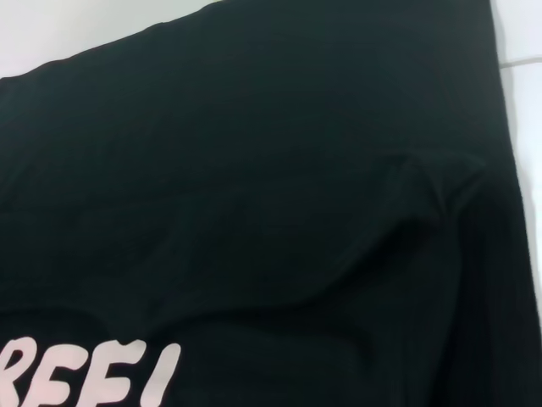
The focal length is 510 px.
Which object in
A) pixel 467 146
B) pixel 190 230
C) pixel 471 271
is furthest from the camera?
pixel 190 230

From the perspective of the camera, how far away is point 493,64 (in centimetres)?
30.4

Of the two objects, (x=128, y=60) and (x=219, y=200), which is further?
(x=128, y=60)

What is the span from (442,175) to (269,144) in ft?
0.391

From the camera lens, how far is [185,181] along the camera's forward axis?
1.145 feet

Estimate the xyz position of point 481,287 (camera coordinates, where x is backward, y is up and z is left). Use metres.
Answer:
(-0.224, -0.036, -0.089)

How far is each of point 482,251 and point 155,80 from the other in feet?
1.064

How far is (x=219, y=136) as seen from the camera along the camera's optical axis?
36.6cm

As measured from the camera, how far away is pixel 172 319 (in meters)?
0.278

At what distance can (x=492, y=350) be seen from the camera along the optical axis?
208 millimetres

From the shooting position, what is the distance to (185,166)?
360 mm

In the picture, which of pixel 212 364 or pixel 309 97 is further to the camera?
pixel 309 97

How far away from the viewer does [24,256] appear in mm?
372

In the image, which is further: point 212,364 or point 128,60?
point 128,60

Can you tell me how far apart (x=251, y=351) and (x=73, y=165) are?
0.825ft

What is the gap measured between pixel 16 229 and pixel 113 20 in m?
0.295

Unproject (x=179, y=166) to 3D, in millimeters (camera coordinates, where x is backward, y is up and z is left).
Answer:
(-363, 27, 68)

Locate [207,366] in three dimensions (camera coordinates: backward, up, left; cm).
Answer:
(-25.4, -8.0, 3.4)

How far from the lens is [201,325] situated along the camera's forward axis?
0.887 ft

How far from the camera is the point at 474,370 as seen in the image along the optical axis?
0.207m

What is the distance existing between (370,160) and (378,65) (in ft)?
0.281

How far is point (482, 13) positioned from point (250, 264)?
8.74 inches

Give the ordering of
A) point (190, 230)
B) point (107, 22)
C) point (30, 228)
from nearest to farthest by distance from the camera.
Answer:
point (190, 230) < point (30, 228) < point (107, 22)
